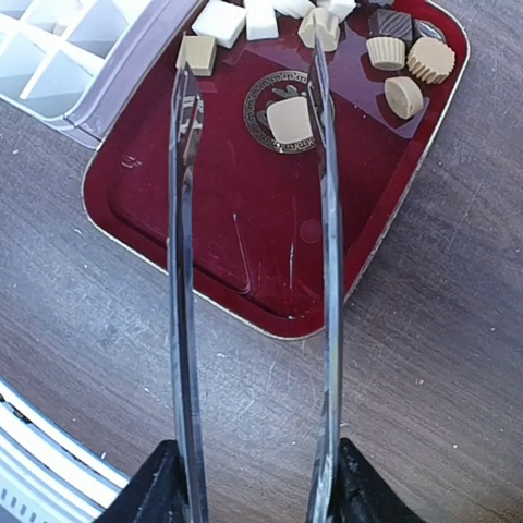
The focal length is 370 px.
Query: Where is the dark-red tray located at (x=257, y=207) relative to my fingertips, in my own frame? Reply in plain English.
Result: To touch the dark-red tray, the robot must shift its gripper 0.3 centimeters right, 2.9 centimeters up and 14.4 centimeters forward.
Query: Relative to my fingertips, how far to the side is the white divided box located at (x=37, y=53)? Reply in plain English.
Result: I need to move sideways to line up with the white divided box located at (x=37, y=53), and the move is 15.0 centimeters left.
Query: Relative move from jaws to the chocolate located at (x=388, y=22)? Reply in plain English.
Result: To bring the fingertips to the chocolate located at (x=388, y=22), the gripper must move 8.5 centimeters right, 14.7 centimeters up and 16.9 centimeters forward.
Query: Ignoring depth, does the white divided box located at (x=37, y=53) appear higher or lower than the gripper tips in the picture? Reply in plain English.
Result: In the picture, the white divided box located at (x=37, y=53) appears higher than the gripper tips.
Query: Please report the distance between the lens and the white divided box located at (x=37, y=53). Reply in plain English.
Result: The z-distance from the camera to the white divided box located at (x=37, y=53) is 20.1 centimeters.
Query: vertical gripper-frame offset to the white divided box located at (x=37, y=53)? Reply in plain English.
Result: Looking through the wrist camera, the vertical separation between the gripper's forward line and the white divided box located at (x=37, y=53) is 13.7 centimeters up.
